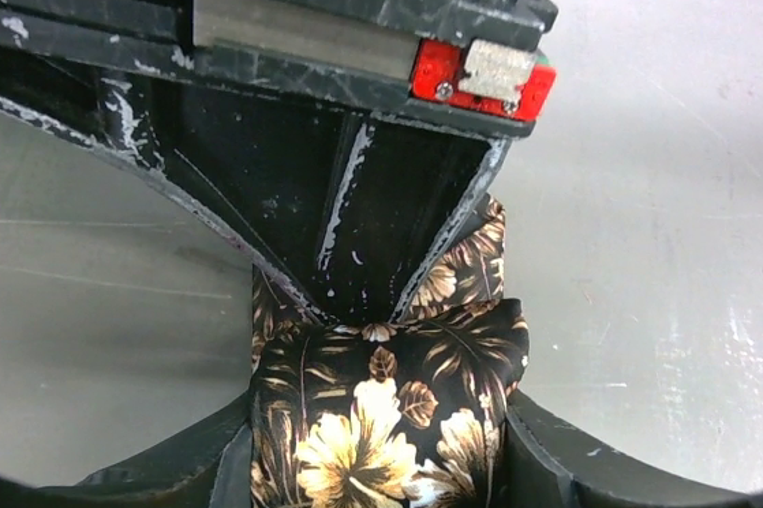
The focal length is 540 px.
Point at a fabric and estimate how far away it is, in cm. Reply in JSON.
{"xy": [377, 419], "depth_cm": 10.3}
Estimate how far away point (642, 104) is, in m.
0.204
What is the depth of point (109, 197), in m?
0.160
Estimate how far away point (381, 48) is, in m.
0.071
